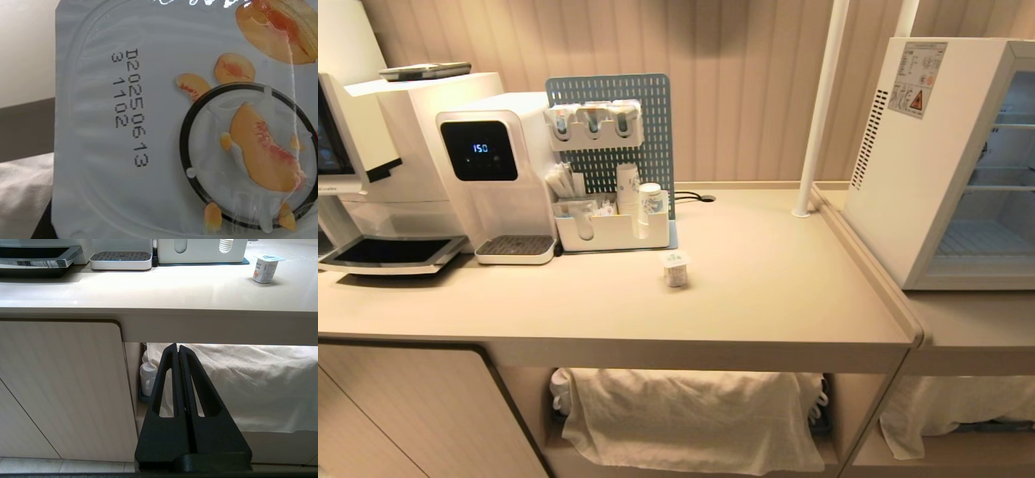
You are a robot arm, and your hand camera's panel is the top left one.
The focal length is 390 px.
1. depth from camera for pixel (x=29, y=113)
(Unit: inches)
The camera is 20.4 in from pixel (x=29, y=113).
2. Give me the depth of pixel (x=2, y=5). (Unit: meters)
Estimated at 0.752 m.
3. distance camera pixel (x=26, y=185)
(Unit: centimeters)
About 81.0 cm from the camera.
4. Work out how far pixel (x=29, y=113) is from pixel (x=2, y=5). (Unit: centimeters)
I'd say 33.9 cm.
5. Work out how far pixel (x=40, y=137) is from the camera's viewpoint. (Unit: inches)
Around 21.7 in.
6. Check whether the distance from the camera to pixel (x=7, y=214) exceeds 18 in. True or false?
True.
